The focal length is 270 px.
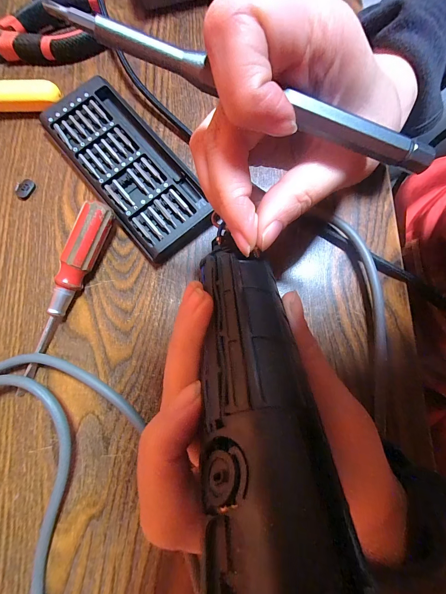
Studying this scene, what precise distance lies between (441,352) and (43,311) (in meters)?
0.429

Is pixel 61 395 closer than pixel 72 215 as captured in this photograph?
Yes

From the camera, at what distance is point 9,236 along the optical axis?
207 millimetres

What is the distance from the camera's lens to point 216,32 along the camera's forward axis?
2.85 inches

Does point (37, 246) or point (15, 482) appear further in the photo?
point (37, 246)

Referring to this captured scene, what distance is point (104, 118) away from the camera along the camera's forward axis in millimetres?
211

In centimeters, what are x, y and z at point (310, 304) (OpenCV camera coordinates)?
(6.4, 0.5, 19.6)

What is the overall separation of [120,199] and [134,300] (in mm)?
75

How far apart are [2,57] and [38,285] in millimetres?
210

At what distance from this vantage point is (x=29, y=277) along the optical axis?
201mm

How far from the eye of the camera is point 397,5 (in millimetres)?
133

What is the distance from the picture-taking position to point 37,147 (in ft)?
0.723

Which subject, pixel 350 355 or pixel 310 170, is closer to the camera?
pixel 310 170

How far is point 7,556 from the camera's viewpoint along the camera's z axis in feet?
0.549

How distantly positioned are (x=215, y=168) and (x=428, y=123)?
149mm

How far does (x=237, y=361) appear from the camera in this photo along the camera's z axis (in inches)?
3.15

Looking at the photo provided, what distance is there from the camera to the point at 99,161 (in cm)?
20.5

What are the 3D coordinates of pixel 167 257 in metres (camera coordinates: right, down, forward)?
(-0.042, -0.031, 0.204)

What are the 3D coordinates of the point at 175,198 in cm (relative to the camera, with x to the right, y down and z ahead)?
(-3.5, -7.3, 19.7)

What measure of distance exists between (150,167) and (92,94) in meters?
0.083
